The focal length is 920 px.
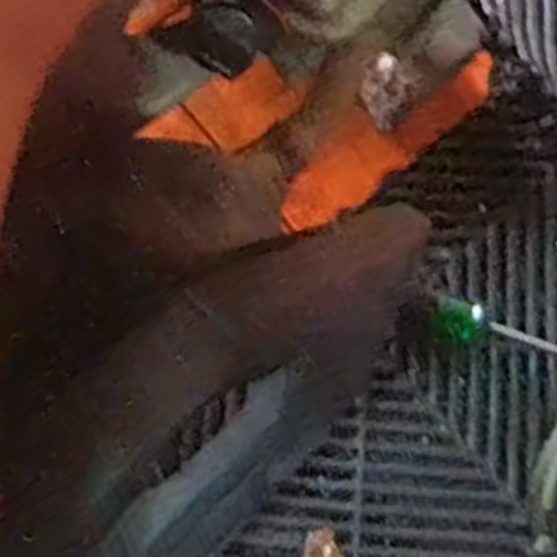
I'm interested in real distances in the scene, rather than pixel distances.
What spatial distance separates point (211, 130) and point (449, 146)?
32.3 centimetres

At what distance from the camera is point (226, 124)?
39.7cm

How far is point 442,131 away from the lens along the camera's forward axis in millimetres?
675

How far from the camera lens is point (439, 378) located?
2.147 feet

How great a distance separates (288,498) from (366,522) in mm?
55

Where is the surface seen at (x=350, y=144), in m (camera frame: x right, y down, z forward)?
(0.051, -0.096, 0.655)

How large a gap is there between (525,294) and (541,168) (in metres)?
0.094

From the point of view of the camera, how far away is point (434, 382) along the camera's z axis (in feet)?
2.145

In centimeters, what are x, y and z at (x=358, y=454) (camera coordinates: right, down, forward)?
(5.3, 11.9, 64.7)

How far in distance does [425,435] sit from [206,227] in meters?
0.314

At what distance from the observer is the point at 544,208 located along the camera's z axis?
2.244 feet

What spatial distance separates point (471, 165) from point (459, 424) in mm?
184

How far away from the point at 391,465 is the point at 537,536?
10.3 cm

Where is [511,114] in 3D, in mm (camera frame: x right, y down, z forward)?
(170, -121, 683)

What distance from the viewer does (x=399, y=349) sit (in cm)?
65.0

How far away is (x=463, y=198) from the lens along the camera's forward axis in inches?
26.66

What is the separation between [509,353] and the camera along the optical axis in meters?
0.664

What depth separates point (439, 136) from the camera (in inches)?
26.60
